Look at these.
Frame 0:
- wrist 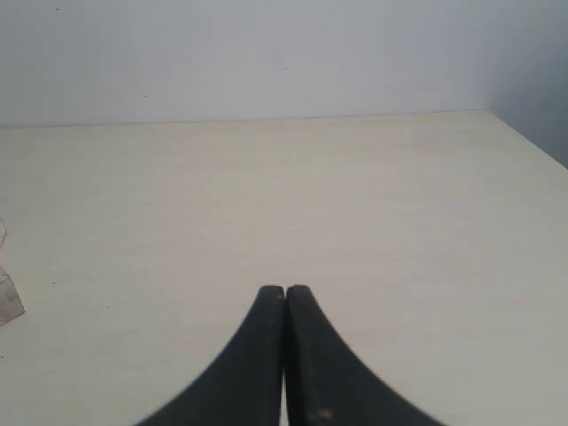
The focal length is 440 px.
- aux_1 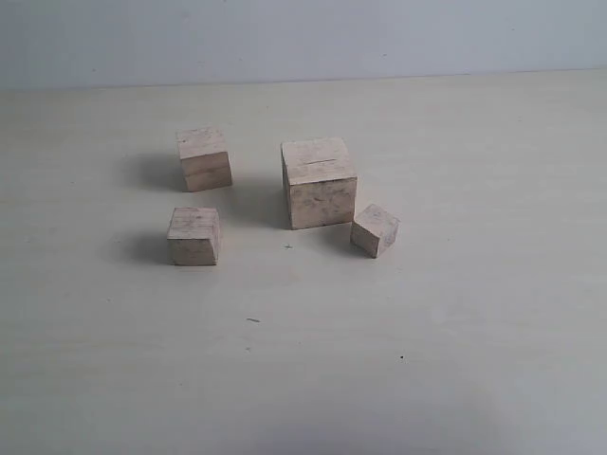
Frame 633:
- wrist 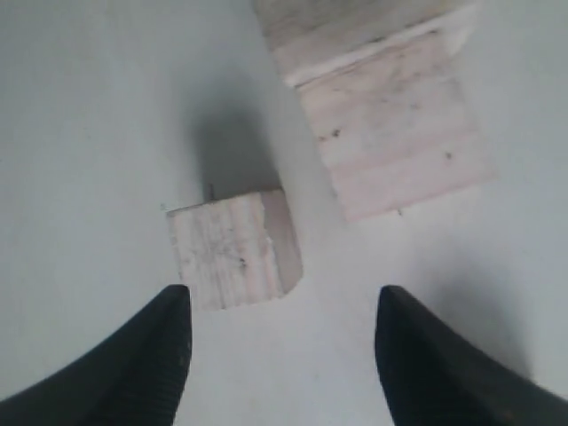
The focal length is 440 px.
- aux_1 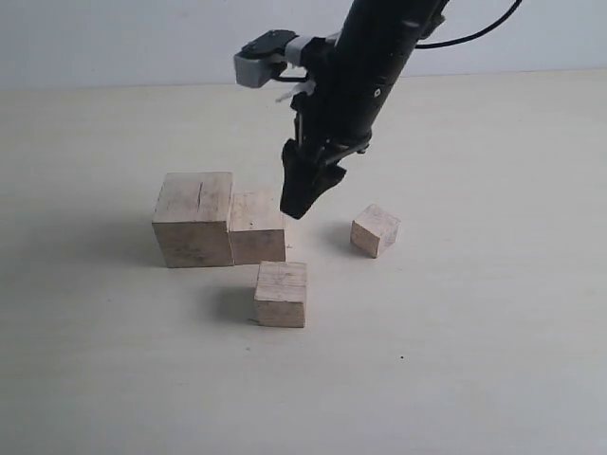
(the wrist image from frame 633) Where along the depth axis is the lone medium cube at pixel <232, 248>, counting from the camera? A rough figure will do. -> 20 cm
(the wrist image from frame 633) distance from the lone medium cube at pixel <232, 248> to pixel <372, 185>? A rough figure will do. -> 7 cm
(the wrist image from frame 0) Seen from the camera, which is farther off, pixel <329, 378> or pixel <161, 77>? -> Pixel <161, 77>
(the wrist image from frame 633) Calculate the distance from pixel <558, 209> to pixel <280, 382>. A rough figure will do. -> 17 cm
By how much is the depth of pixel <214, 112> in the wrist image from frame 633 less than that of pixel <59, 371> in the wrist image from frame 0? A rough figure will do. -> 5 cm
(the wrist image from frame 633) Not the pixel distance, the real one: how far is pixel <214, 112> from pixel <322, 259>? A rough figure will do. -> 11 cm
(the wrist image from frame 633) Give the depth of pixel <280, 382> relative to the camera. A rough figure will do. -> 25 cm
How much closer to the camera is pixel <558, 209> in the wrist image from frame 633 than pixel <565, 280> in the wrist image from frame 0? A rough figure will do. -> 18 cm
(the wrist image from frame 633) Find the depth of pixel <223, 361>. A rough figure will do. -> 25 cm
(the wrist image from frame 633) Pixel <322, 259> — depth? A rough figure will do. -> 24 cm
